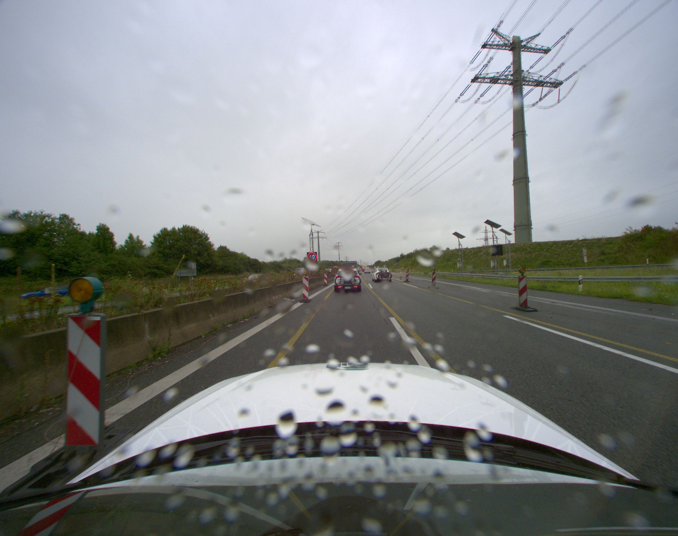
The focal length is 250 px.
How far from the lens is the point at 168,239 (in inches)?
2046

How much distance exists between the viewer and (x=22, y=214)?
36.8 m

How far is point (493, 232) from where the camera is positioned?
89.6ft

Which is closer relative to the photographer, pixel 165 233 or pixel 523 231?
pixel 165 233

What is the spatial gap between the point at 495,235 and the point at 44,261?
60801mm

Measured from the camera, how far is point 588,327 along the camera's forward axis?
20.2 ft

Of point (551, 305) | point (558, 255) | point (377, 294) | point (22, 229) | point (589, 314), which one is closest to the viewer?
point (589, 314)

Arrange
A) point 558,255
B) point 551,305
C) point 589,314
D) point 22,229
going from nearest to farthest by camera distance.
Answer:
1. point 589,314
2. point 551,305
3. point 22,229
4. point 558,255

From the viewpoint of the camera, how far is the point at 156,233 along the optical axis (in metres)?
52.1

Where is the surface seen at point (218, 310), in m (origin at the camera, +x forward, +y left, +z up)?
(6.78, 3.35, -1.17)

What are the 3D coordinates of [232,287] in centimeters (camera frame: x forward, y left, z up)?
(959, 422, -78)

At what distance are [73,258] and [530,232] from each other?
305 ft

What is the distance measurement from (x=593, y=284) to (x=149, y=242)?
2658 inches

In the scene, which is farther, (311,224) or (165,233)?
(165,233)

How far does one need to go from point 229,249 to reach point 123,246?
22.3 metres

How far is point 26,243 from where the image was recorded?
120 ft

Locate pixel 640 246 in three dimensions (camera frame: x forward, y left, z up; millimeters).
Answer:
(37777, -44224, 2979)

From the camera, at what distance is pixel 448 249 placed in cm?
7874

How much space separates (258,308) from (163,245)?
176ft

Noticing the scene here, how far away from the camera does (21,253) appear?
118ft

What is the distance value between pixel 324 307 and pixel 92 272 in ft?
161

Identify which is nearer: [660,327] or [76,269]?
[660,327]

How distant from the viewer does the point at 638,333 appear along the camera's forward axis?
5.53 meters
